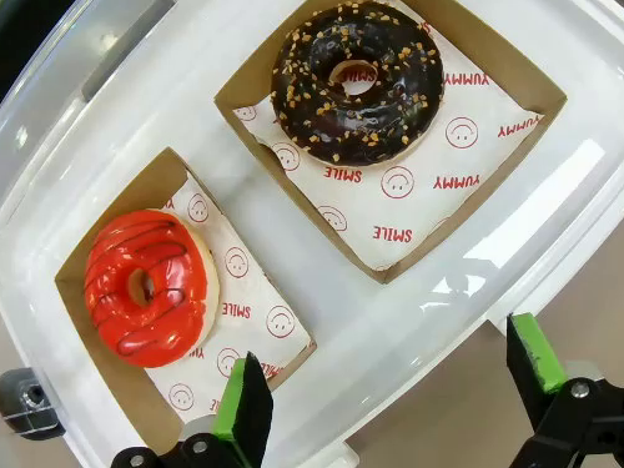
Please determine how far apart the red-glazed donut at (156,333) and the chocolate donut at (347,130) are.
Close to 15.2 centimeters.

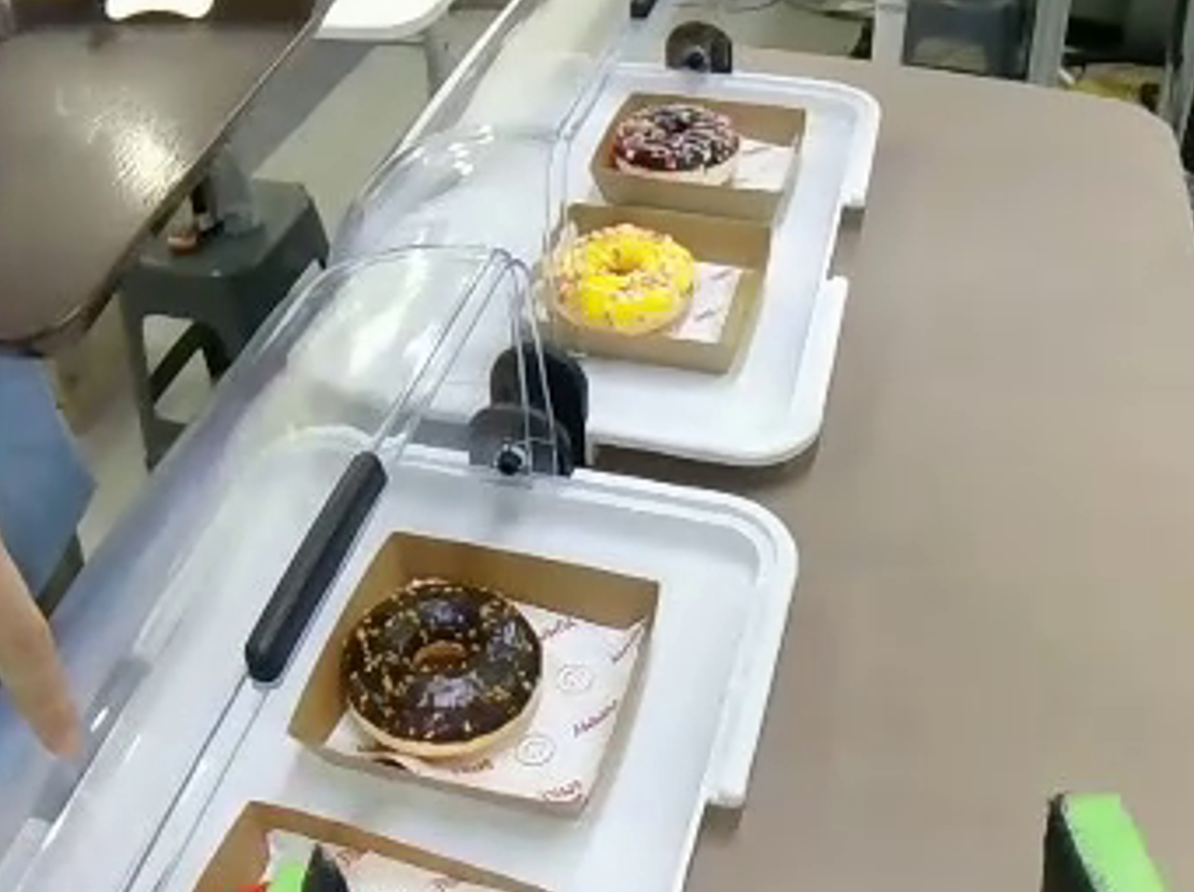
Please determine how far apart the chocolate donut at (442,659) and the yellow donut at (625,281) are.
Close to 29.2 centimeters.

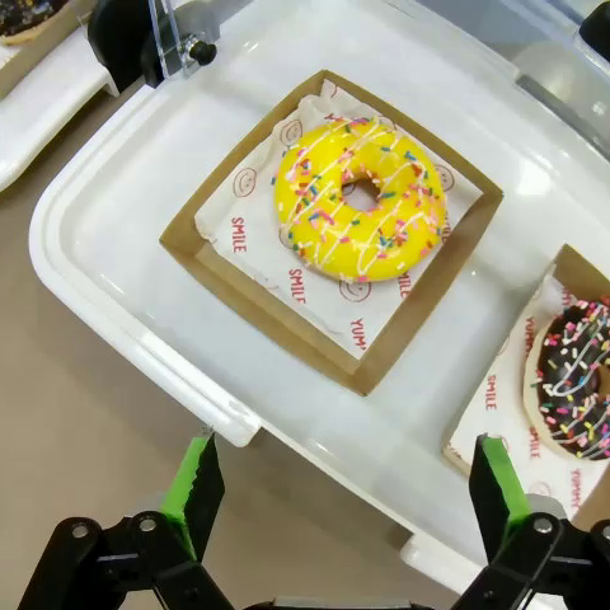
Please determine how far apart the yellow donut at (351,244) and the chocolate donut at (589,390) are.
Close to 15.2 centimeters.

